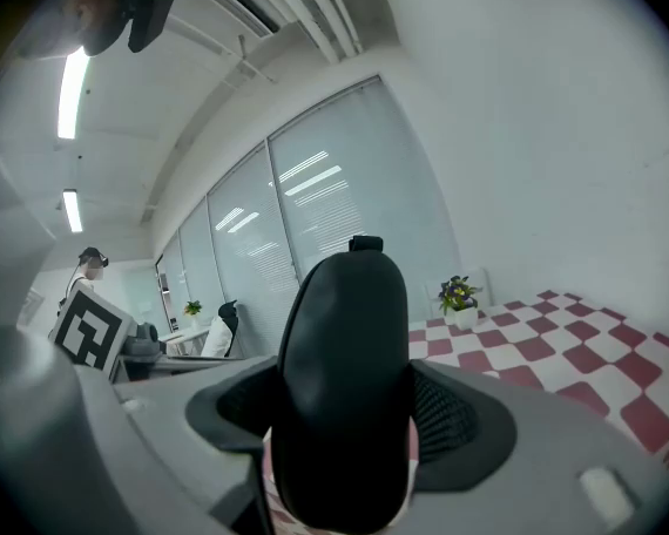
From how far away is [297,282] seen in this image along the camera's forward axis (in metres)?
1.336

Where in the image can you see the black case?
(344,373)

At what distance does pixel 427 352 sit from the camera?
384 mm

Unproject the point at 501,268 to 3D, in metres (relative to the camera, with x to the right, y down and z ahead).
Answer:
(0.904, -0.005, 0.735)

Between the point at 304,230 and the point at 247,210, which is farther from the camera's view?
the point at 247,210

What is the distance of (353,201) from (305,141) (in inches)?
26.15

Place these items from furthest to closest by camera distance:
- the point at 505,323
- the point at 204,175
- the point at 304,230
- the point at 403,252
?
the point at 204,175
the point at 304,230
the point at 403,252
the point at 505,323

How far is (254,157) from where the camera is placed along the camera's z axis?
1.452 metres

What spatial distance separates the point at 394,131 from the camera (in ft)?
3.085

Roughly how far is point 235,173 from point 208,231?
2.486 ft

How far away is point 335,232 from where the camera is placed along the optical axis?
3.850ft

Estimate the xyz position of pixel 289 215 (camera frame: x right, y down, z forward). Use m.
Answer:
(-0.348, -0.401, 1.323)

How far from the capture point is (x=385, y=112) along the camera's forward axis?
0.945 m

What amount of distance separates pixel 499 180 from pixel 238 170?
2.098 meters

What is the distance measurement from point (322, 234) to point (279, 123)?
3.587ft

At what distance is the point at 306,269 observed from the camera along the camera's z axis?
129.2 centimetres

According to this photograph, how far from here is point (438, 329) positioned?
0.481 meters
